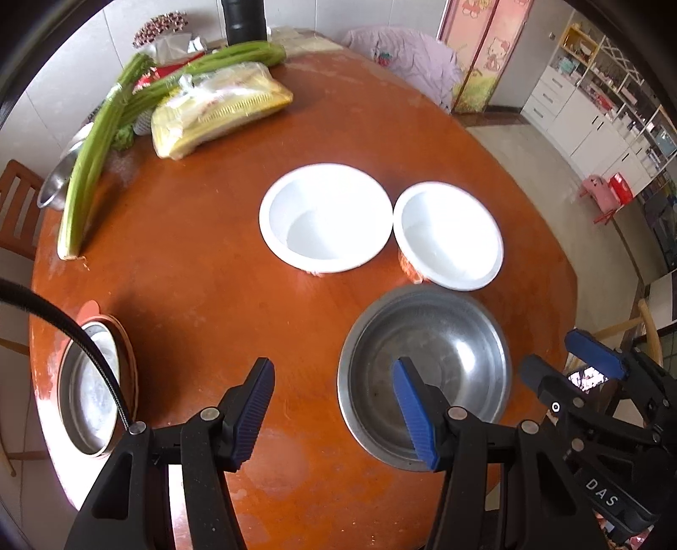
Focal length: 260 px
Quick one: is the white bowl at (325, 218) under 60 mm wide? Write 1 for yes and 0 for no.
0
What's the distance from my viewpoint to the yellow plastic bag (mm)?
Roughly 260 mm from the viewpoint.
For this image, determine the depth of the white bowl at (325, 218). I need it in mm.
Its depth is about 253 mm.
